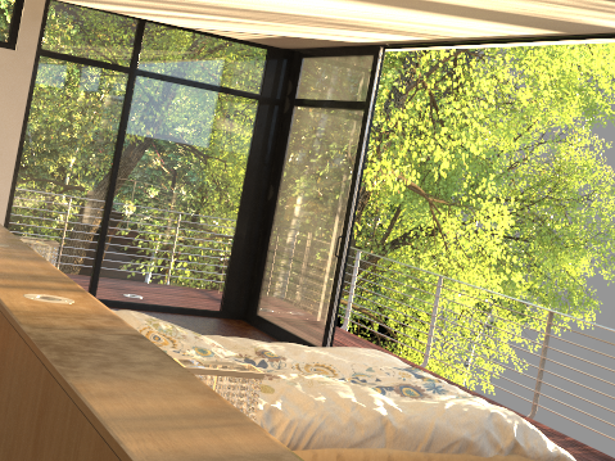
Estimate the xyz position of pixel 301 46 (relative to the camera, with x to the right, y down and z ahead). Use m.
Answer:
(-0.05, -1.58, 9.82)

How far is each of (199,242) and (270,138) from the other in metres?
1.12

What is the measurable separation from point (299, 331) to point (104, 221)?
1.98m

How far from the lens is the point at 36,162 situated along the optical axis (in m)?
9.72

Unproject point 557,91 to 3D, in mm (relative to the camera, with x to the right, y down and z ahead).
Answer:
(4035, -2242, 17979)

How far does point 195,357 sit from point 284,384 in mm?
359

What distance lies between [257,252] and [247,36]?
261 cm

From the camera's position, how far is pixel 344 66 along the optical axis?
924 cm

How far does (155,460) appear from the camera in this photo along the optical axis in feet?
6.25

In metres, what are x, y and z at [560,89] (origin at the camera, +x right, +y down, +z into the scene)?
(4.24, -2.38, 18.71)

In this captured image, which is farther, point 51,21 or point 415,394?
point 51,21

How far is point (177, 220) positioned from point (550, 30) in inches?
195

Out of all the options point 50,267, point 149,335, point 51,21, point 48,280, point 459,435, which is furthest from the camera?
point 51,21

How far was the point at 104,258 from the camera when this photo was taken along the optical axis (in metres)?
10.0

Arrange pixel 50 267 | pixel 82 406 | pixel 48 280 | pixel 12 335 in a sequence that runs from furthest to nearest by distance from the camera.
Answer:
pixel 50 267
pixel 48 280
pixel 12 335
pixel 82 406

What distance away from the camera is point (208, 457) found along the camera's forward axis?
197 centimetres

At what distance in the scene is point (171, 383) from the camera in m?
2.52

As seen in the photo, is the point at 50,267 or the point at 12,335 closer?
the point at 12,335

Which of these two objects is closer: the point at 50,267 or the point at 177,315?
the point at 50,267

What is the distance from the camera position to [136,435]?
2.04m

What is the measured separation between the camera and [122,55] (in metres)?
9.86

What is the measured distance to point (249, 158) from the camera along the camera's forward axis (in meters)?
10.4

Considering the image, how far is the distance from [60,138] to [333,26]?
3793 mm
